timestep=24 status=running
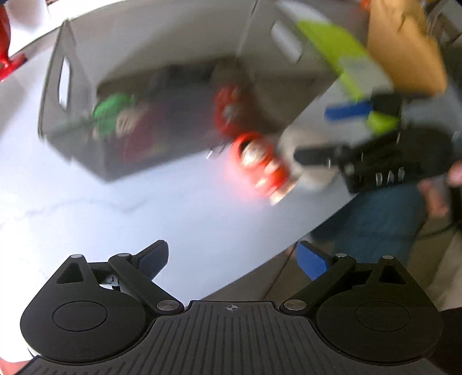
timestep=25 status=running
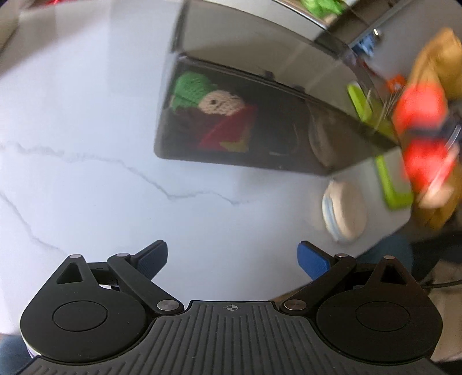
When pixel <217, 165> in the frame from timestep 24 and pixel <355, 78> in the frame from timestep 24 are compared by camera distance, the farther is pixel <355, 78> in the frame from timestep 24.
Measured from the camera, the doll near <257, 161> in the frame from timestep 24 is 25 centimetres away.
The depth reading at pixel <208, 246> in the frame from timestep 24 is 26 centimetres.
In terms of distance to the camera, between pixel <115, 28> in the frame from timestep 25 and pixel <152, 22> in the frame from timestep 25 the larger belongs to pixel <152, 22> in the frame from timestep 25.
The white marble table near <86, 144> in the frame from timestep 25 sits 18 centimetres from the camera.
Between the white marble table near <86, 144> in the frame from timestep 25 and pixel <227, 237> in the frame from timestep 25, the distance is 18 centimetres.
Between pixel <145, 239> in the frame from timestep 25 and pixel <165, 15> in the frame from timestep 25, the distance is 38 centimetres.
